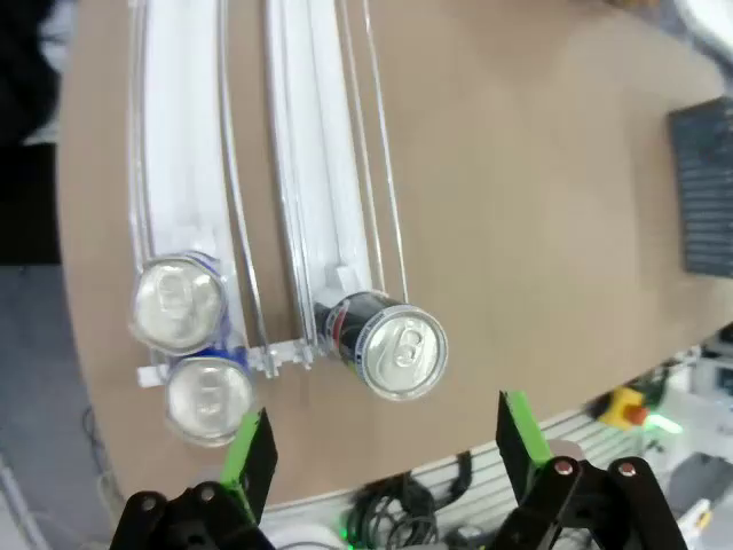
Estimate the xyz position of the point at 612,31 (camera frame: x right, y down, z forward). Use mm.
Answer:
(375, -417, 481)

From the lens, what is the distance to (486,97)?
1.332 feet

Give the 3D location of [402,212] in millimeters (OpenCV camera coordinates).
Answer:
(27, -79, 383)

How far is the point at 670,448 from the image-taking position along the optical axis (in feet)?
2.32

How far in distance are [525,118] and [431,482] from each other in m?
0.53

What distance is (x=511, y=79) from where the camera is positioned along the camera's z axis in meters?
0.42

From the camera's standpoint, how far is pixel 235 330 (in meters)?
0.33

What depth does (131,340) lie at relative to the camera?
309mm

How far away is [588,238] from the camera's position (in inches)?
18.57

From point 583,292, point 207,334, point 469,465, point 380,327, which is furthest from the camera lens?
point 469,465

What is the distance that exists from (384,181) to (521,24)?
0.29m

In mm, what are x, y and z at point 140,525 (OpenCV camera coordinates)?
(-59, 58, 82)

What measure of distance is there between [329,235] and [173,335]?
18.8cm

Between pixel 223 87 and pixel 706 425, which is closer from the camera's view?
pixel 223 87

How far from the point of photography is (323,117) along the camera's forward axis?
34.4 centimetres

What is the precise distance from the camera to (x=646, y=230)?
0.52 meters

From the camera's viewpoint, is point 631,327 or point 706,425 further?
point 706,425

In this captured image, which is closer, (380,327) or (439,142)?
(380,327)

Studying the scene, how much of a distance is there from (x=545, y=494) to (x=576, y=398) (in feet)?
1.54

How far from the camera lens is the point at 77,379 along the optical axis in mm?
1061

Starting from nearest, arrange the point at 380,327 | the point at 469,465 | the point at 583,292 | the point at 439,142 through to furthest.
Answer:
the point at 380,327
the point at 439,142
the point at 583,292
the point at 469,465

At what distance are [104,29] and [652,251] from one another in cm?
74.0

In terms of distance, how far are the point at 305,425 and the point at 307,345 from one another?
8.0 centimetres
